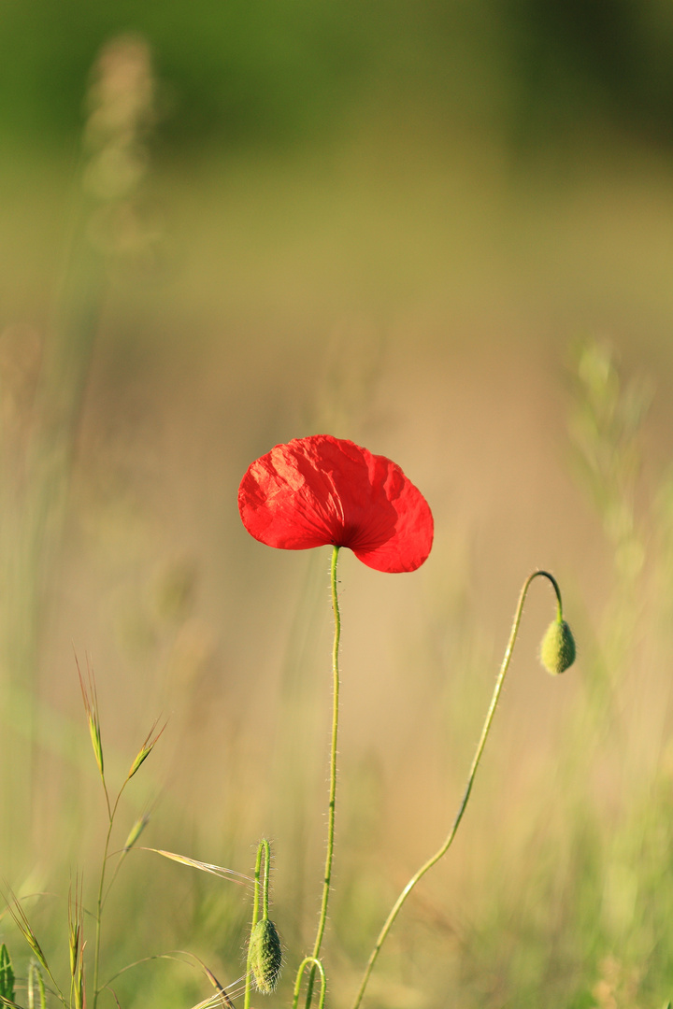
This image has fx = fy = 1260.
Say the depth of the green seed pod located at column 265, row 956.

The camera is 37.7cm from the green seed pod located at column 265, row 956.

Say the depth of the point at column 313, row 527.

The camera is 39.8cm from the point at column 313, row 527.

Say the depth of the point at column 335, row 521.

The camera is 39.6cm from the point at column 335, row 521.

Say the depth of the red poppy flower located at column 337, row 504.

The camera is 39.4cm from the red poppy flower located at column 337, row 504.

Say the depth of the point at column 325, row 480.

The camera is 39.3cm from the point at column 325, row 480.

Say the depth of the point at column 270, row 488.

The camera is 39.5cm from the point at column 270, row 488.

